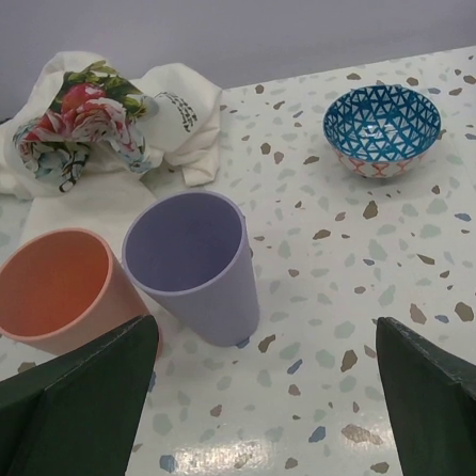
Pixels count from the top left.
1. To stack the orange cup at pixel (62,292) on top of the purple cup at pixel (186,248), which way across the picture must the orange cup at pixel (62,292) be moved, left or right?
right
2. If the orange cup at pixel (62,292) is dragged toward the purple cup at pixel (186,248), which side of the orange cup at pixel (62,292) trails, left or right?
left
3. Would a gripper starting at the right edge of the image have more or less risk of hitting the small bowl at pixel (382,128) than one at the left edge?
more
